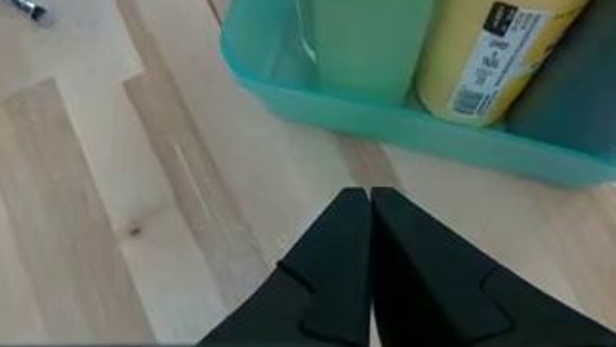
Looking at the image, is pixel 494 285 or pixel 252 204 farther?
pixel 252 204

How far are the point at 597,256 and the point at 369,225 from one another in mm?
230

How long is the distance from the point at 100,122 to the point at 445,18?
0.182 m

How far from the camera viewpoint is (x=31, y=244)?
295 millimetres

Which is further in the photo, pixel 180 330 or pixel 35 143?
pixel 35 143

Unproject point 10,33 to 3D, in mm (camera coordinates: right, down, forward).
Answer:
(-157, -74, 322)

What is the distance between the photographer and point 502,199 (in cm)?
28.9

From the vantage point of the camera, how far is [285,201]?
294mm

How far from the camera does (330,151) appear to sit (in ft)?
0.980

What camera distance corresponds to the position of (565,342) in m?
0.059

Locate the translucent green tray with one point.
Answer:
(285, 79)

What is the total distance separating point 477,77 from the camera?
0.756 ft

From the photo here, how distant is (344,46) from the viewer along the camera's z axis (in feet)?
0.688

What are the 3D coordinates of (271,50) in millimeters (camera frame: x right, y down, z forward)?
(-18, -63, 310)

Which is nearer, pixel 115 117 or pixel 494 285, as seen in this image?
pixel 494 285

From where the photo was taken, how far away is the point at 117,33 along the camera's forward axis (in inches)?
12.57

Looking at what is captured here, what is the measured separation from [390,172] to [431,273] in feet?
0.730
